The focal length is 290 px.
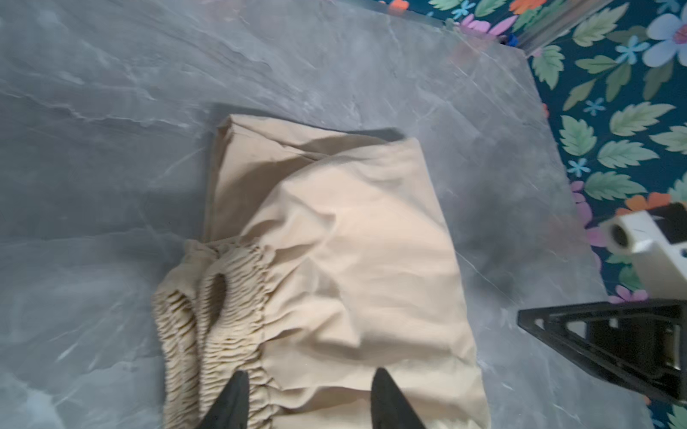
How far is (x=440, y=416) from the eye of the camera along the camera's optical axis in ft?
0.791

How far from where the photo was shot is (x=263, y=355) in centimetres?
16.8

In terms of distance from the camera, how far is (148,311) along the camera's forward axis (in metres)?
0.177

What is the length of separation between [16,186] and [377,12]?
1.336 feet

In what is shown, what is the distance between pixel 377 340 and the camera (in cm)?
23.1

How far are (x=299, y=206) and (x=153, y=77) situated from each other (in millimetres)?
152

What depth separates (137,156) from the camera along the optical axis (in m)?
0.195

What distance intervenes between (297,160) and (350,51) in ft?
0.548

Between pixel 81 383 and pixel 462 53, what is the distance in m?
0.571

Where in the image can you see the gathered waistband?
[220,317]

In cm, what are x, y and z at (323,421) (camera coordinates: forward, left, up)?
(17.4, 1.3, -12.0)

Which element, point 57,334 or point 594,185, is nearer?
point 57,334

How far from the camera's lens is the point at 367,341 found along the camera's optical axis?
0.225 m

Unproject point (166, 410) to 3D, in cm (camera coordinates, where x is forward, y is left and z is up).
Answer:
(15.8, 10.5, -10.9)

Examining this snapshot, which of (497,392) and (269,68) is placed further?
(497,392)

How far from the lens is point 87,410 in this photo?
150 mm

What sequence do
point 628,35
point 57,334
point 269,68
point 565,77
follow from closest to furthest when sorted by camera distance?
point 57,334 < point 269,68 < point 628,35 < point 565,77

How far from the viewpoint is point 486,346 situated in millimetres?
348
